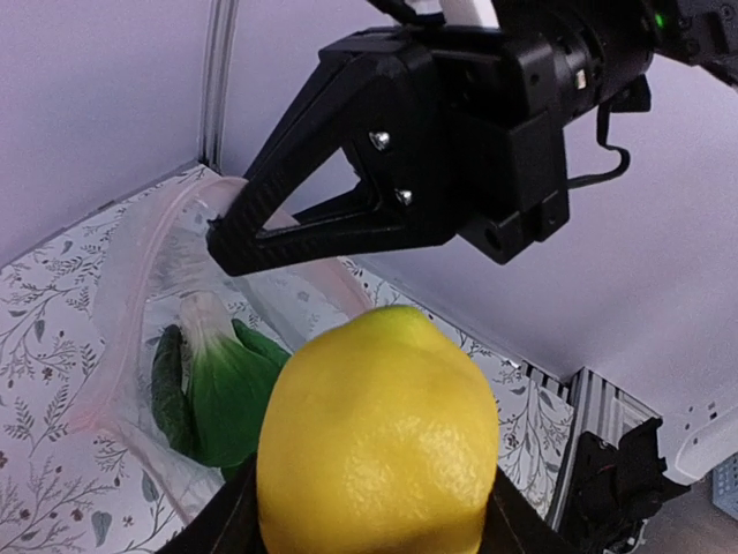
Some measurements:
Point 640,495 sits 0.265 metres from the camera.
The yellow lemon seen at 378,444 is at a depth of 0.067 metres.
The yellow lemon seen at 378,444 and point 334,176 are 0.524 metres apart.
